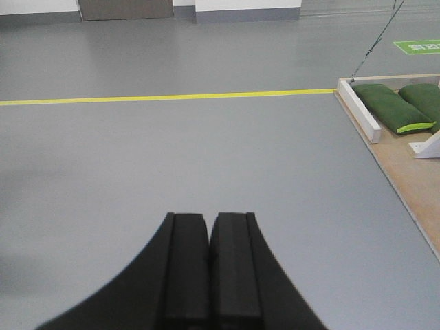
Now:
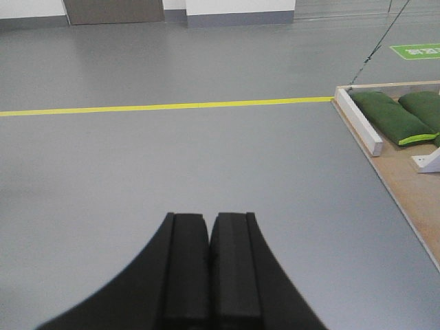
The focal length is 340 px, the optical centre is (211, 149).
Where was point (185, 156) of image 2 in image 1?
[193, 142]
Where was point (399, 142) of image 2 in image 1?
[397, 130]
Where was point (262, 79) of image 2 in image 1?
[268, 72]
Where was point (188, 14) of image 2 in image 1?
[197, 10]
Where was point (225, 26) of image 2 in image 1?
[233, 22]
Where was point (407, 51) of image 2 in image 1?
[409, 46]
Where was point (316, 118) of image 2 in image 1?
[319, 108]
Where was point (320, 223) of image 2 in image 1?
[319, 202]
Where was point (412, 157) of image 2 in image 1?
[409, 144]
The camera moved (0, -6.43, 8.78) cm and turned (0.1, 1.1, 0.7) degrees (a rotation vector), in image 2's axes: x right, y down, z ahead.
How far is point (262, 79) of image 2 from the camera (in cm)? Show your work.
Same point in image 1: (268, 72)
Lens distortion: small
Corrected for the turn = (268, 72) rotated by (-0.1, -1.1, -0.7) degrees = (260, 72)
Parallax in y = 72 - 79 = -7 px, too small to triangulate
Depth by eye ≈ 220.1 cm
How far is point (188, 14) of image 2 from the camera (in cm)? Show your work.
Same point in image 1: (197, 10)
Lens distortion: small
Corrected for the turn = (197, 10) rotated by (-0.1, -1.1, -0.7) degrees = (189, 11)
Parallax in y = 11 - 14 = -3 px, too small to triangulate
Depth by eye ≈ 306.4 cm
